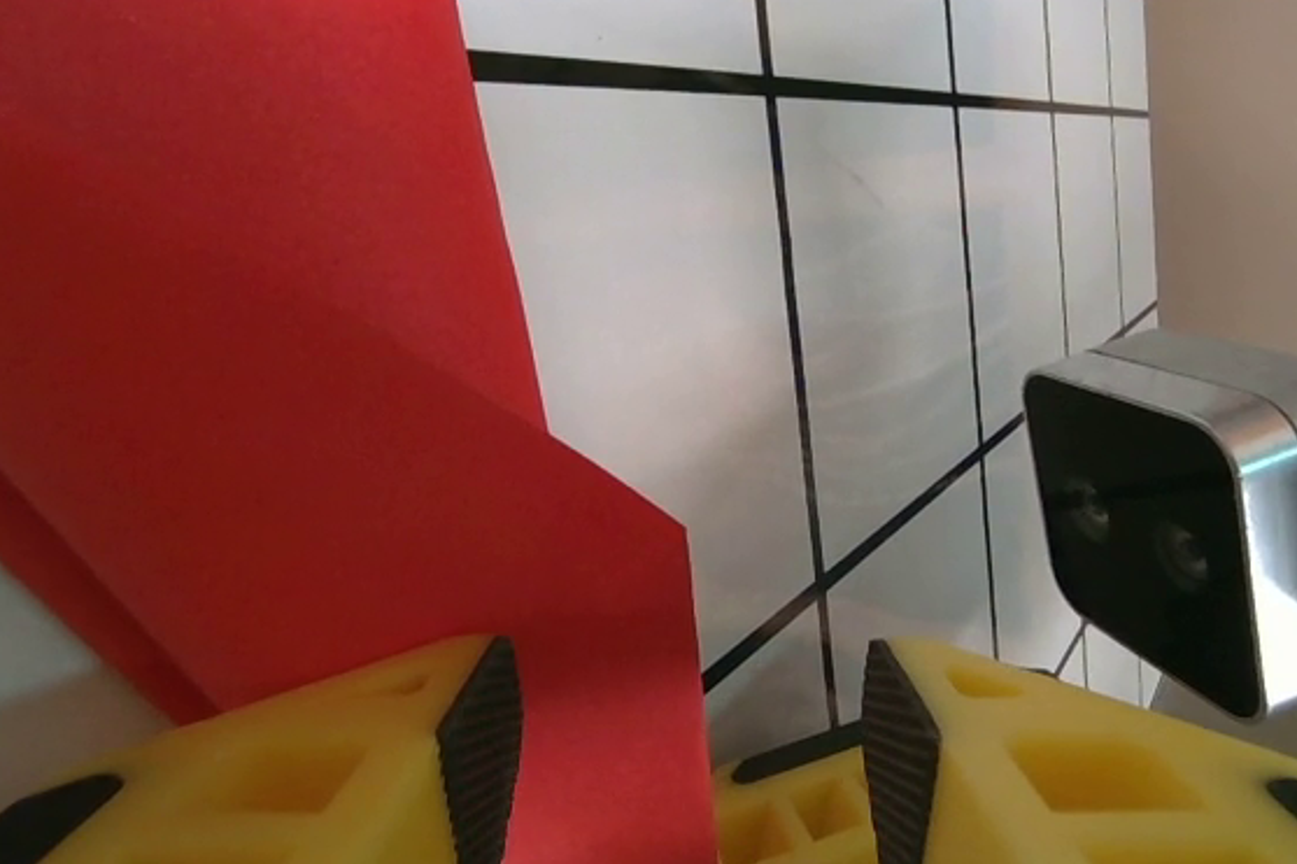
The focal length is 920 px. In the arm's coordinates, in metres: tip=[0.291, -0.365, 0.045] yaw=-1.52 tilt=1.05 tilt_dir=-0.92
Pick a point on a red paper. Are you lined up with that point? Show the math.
Red paper: pixel (241, 315)
Where the gripper would land if lowered straight down: (534, 644)
Gap right in the picture ~ -0.031 m
Gap up in the picture ~ 0.037 m
Picture right, in the arm's axes = (cos(yaw), sin(yaw)) = (cos(-1.52), sin(-1.52)) = (0.051, -0.999)
Picture up, in the arm's axes = (-sin(yaw), cos(yaw)) = (0.999, 0.051)
Move = gap right * picture right + gap up * picture up = -0.031 * (0.051, -0.999) + 0.037 * (0.999, 0.051) = (0.035, 0.033) m
Target = tip + move = (0.291, -0.365) + (0.035, 0.033) = (0.326, -0.332) m
Distance to move = sqrt(0.035**2 + 0.033**2) = 0.048 m
Lined up (within 0.02 m)? 0.048 >= 0.02, so no
